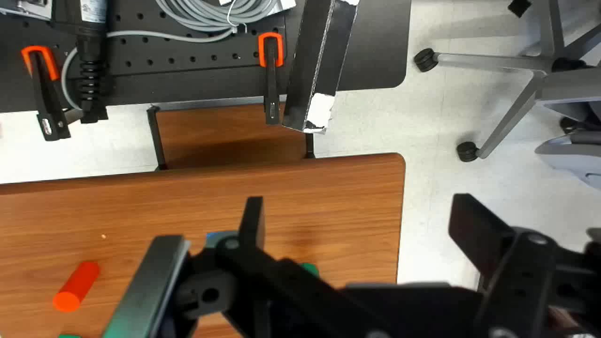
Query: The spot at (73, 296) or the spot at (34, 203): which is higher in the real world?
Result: spot at (73, 296)
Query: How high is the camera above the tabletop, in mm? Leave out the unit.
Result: 418
